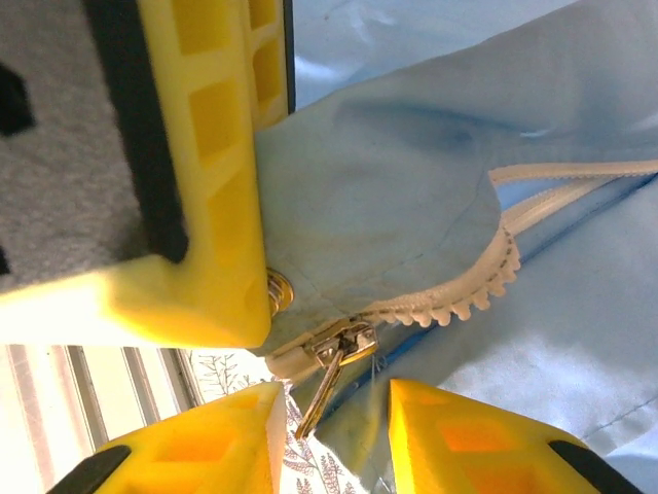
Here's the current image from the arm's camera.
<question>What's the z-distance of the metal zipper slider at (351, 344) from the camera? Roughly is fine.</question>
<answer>0.09 metres</answer>
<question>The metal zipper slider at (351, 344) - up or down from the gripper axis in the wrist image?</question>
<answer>Up</answer>
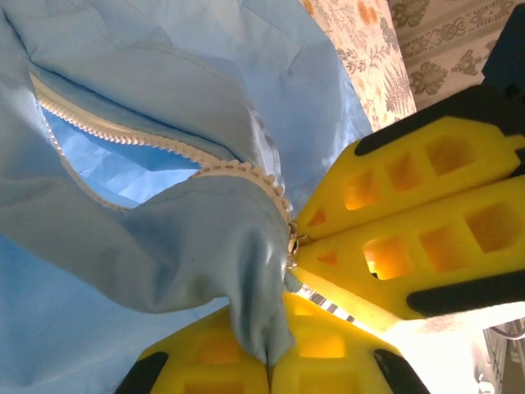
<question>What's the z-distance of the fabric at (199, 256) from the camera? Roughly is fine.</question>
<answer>0.07 metres</answer>
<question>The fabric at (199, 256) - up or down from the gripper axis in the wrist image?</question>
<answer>Up</answer>
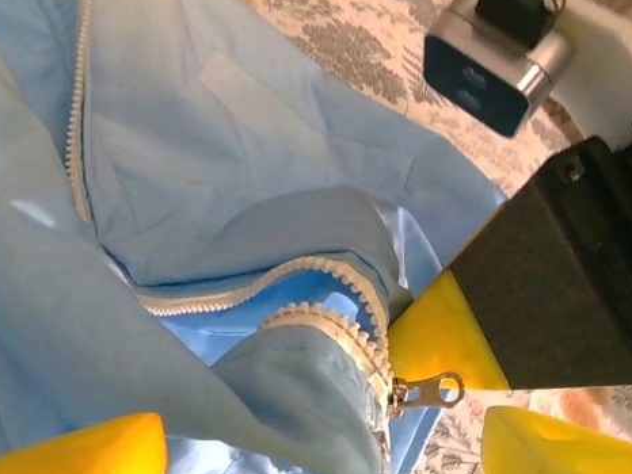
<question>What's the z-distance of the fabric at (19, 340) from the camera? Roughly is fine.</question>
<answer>0.15 metres</answer>
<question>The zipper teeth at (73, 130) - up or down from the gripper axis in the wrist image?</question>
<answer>Up</answer>
